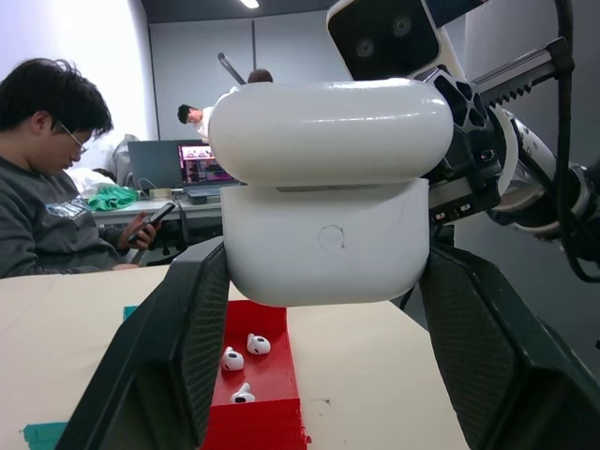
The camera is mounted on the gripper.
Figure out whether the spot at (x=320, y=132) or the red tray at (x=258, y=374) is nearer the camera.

The closer one is the spot at (x=320, y=132).

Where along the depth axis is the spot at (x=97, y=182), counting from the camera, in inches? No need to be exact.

Somewhere near 57 in.

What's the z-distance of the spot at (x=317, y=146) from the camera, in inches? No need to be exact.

Maybe 3 in.

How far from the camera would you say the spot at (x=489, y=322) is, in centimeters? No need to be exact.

Approximately 6 cm.

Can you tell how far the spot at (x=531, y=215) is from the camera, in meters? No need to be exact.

0.25 m from the camera.

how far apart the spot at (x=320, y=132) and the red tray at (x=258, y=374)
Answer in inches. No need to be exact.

About 10 in apart.

